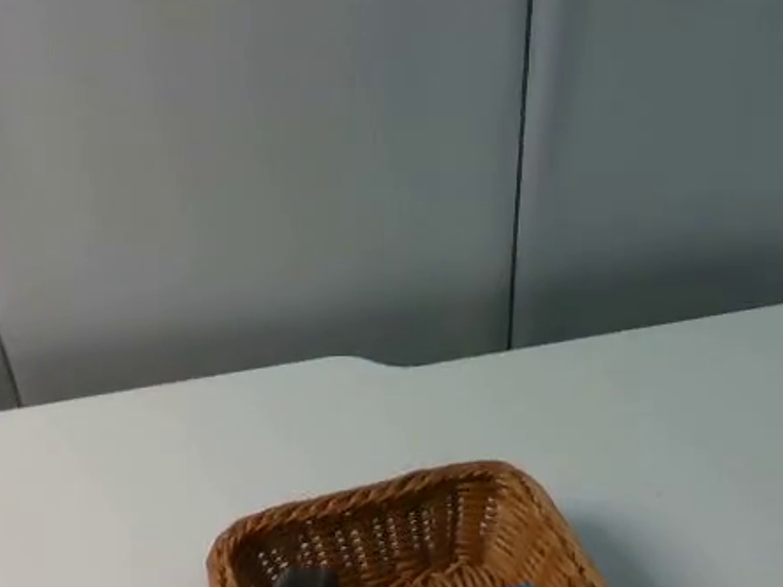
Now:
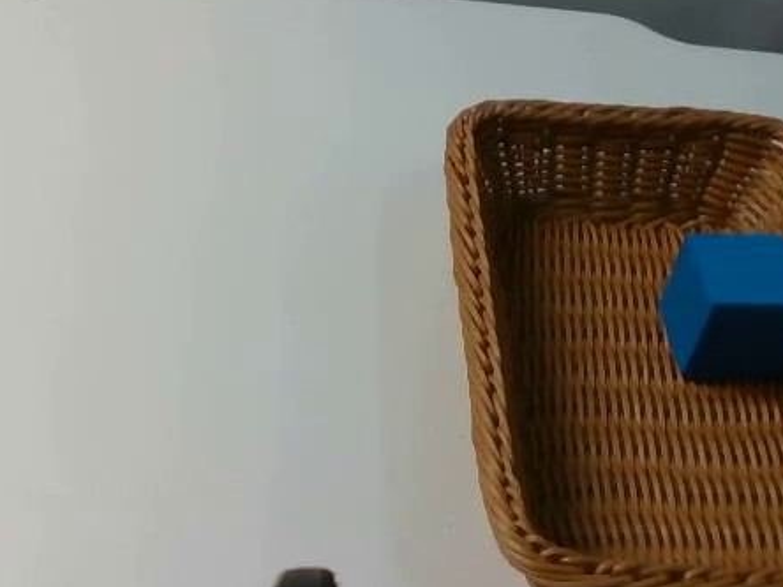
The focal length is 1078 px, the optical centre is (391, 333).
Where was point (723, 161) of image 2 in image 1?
[462, 507]
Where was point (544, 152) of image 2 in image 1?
[302, 547]
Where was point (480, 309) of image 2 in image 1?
out of view
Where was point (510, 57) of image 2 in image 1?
[254, 427]
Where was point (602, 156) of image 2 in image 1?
[356, 533]
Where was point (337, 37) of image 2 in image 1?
[85, 456]
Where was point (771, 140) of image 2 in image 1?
[495, 480]
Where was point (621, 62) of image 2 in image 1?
[355, 402]
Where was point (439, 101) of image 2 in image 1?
[198, 498]
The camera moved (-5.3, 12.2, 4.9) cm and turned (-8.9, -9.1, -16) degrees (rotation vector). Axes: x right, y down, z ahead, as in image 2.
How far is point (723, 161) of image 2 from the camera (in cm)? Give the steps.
In image 1: (462, 507)
Lens distortion: small
Without the rotation = (462, 507) rotated by (8.9, 9.1, 16) degrees = (605, 378)
Shift in y = 378 − 161 = 217 px
Pixels from centre = 378 − 333 = 45 px
Depth = (focal length × move down − pixels from centre × move ahead) / shift = (1078 × 12.2 − 45 × 4.9) / 217 = (13151.6 − 220.5) / 217 = 12931.1 / 217 = 59.6 cm
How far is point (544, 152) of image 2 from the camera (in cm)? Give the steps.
In image 1: (302, 547)
Lens distortion: small
Without the rotation = (302, 547) rotated by (8.9, 9.1, 16) degrees = (440, 370)
Shift in y = 370 − 152 = 218 px
Pixels from centre = 370 − 333 = 37 px
Depth = (focal length × move down − pixels from centre × move ahead) / shift = (1078 × 12.2 − 37 × 4.9) / 218 = (13151.6 − 181.3) / 218 = 12970.3 / 218 = 59.5 cm
